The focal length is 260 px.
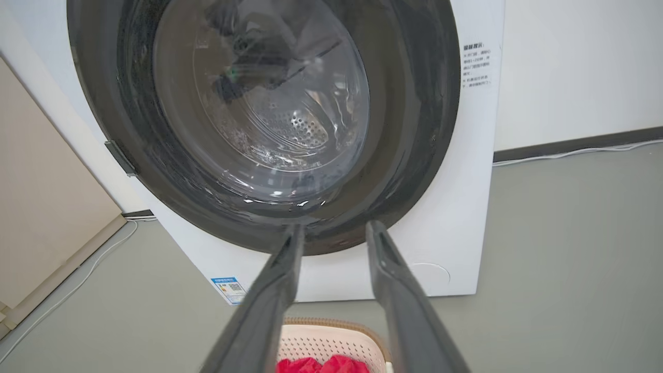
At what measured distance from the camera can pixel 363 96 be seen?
0.288m

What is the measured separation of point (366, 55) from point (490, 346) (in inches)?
20.14

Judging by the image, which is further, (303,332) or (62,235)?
(62,235)

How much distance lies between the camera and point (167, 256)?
87.2cm

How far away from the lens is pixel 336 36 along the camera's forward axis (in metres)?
0.272

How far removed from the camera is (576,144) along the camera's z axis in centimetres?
65.6

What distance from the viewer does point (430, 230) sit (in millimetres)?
401

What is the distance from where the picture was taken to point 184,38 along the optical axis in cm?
31.3

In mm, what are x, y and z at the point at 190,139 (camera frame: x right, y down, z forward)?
(-219, -75, 392)

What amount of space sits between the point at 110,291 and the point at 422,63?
1.085 m

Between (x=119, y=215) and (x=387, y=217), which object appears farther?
(x=119, y=215)

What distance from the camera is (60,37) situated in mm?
310

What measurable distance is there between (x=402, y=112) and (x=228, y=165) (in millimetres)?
291

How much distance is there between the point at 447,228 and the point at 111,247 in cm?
125.1

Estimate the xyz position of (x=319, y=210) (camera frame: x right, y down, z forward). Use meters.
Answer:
(-0.018, 0.035, 0.381)

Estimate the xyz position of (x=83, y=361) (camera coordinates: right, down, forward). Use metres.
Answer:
(-0.638, 0.446, 0.607)

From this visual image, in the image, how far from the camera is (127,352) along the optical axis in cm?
60.1

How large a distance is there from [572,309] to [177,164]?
73.6cm

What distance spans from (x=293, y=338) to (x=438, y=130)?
1.443 feet

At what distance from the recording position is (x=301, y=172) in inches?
15.49

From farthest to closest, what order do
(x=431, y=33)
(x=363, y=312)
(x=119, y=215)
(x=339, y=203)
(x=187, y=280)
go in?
(x=119, y=215) → (x=187, y=280) → (x=363, y=312) → (x=339, y=203) → (x=431, y=33)

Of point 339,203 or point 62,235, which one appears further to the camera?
point 62,235

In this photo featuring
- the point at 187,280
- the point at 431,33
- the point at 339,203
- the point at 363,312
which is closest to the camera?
the point at 431,33
